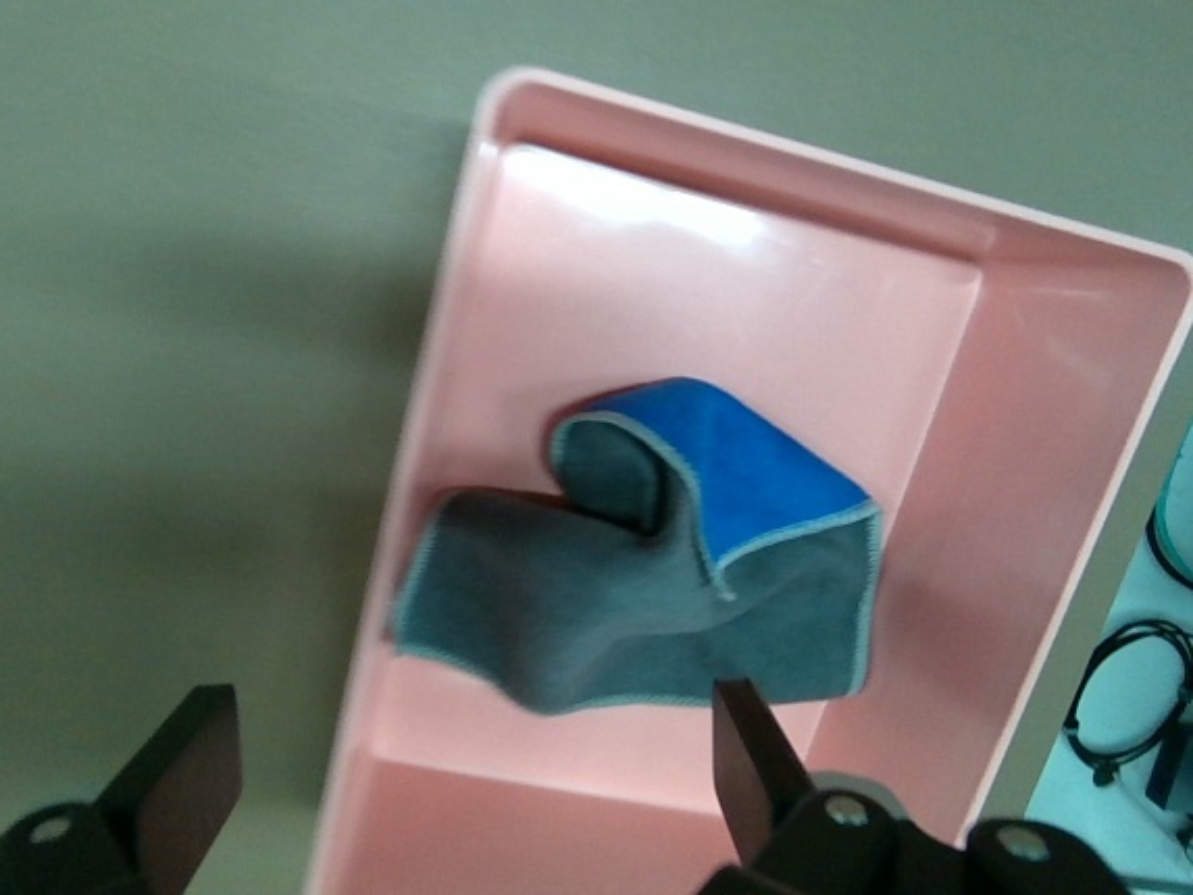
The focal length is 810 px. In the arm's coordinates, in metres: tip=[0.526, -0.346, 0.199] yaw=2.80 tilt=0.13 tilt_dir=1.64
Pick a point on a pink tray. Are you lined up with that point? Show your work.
Pink tray: at (969, 348)
Spot straight below the gripper: (479, 429)
Offset right in the image ≈ 0.219 m
Offset up in the image ≈ 0.032 m
Image right, in the arm's axes = (cos(yaw), sin(yaw)) = (cos(2.80), sin(2.80)) = (-0.942, 0.335)
Image up, in the arm's axes = (-sin(yaw), cos(yaw)) = (-0.335, -0.942)
Move = offset right * image right + offset up * image up = 0.219 * (-0.942, 0.335) + 0.032 * (-0.335, -0.942) = (-0.217, 0.043) m
Target = tip + move = (0.526, -0.346) + (-0.217, 0.043) = (0.309, -0.303) m
Length of the move = sqrt((-0.217)^2 + 0.043^2) = 0.221 m
Lined up (within 0.02 m)? 0.221 >= 0.02, so no
